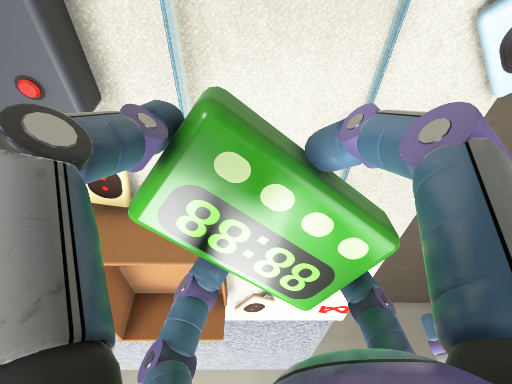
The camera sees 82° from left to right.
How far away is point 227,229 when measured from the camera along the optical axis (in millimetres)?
149

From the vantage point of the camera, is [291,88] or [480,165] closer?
[480,165]

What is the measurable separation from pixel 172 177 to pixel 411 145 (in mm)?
96

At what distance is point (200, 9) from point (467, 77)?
0.813 ft

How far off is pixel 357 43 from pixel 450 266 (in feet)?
0.80

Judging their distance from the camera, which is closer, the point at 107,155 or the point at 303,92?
the point at 107,155

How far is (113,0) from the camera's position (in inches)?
8.90

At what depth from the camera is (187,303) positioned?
0.17m

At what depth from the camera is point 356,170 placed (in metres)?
0.36

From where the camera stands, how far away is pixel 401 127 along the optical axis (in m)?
0.10

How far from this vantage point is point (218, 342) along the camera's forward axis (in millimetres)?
905

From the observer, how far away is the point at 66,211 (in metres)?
0.06

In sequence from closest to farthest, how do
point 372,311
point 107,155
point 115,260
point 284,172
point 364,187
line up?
point 107,155 < point 284,172 < point 372,311 < point 115,260 < point 364,187

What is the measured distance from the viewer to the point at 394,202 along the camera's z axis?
1.334 ft

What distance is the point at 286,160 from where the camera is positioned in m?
0.13

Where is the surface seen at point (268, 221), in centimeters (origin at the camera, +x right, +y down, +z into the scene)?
(0.6, 1.5, 14.6)

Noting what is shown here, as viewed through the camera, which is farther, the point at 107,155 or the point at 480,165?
the point at 107,155

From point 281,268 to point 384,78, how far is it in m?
0.21

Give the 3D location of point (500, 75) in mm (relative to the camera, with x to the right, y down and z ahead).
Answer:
(215, -103, 258)

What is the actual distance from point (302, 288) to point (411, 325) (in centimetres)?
279.9

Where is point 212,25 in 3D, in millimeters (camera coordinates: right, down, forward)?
(-36, -136, 240)

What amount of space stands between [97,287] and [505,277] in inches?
3.00

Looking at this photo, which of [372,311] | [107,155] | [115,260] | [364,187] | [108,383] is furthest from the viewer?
[364,187]
